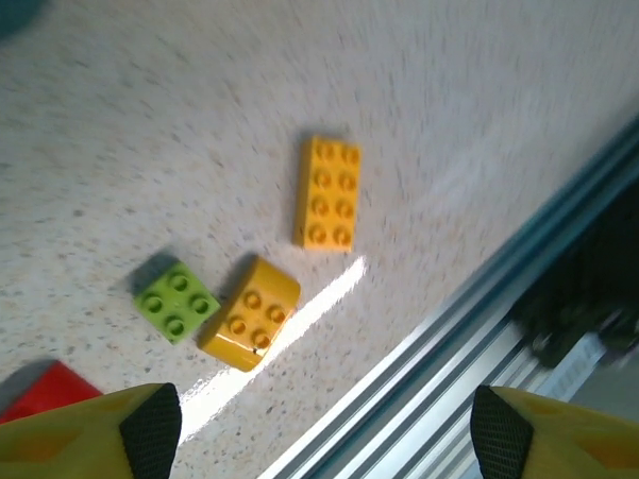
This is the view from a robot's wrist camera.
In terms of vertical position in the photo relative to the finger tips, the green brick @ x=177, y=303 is further up.
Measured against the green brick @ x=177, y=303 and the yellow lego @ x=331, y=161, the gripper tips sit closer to the green brick.
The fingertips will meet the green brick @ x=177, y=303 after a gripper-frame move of 3.0 inches to the left, 1.8 inches down and 4.2 inches forward.
